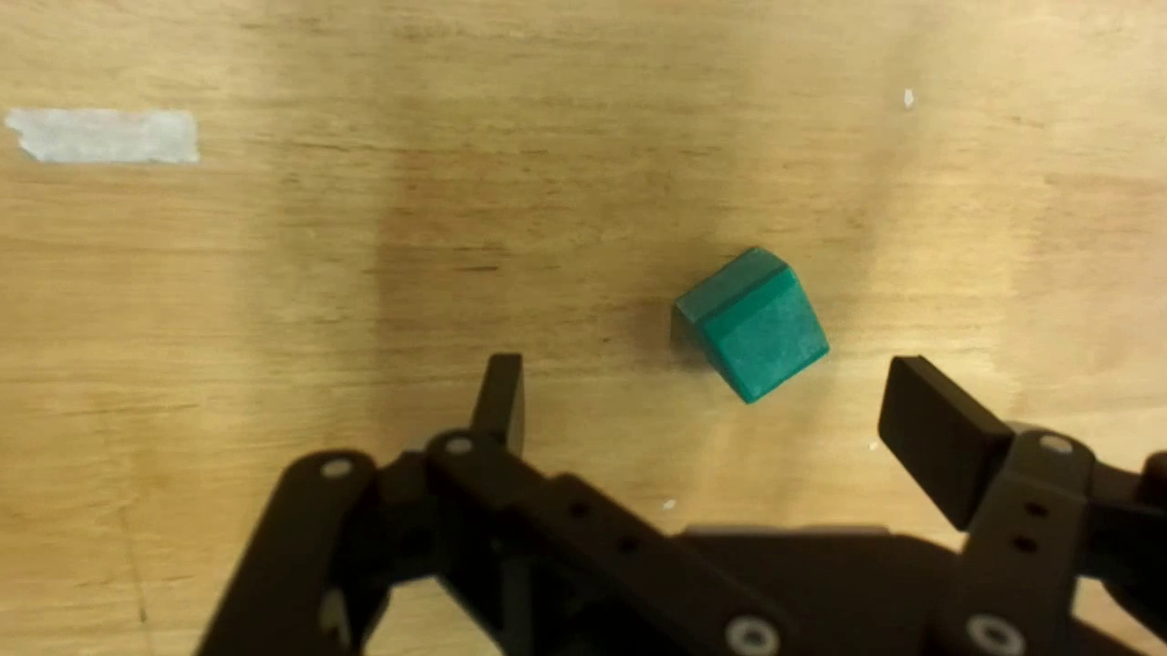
The span of the green block from edge to edge is 4 centimeters.
The scene depth at the green block is 20 centimeters.
